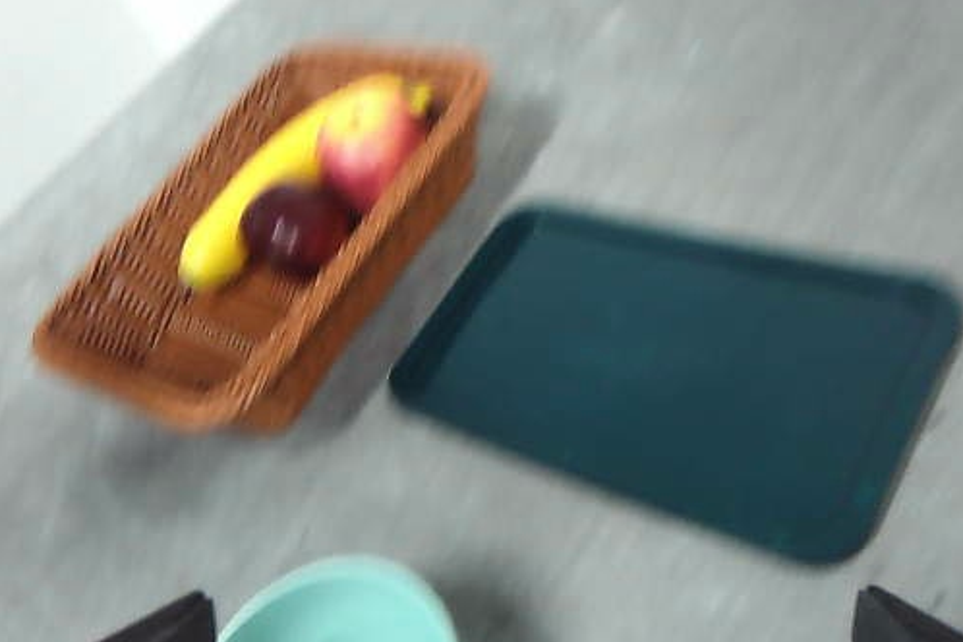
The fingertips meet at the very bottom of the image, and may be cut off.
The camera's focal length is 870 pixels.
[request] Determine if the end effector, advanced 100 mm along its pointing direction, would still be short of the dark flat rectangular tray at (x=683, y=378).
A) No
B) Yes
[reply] B
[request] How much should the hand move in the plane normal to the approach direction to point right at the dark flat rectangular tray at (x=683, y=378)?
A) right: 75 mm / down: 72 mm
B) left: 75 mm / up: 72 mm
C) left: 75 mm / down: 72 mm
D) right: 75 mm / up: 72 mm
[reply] A
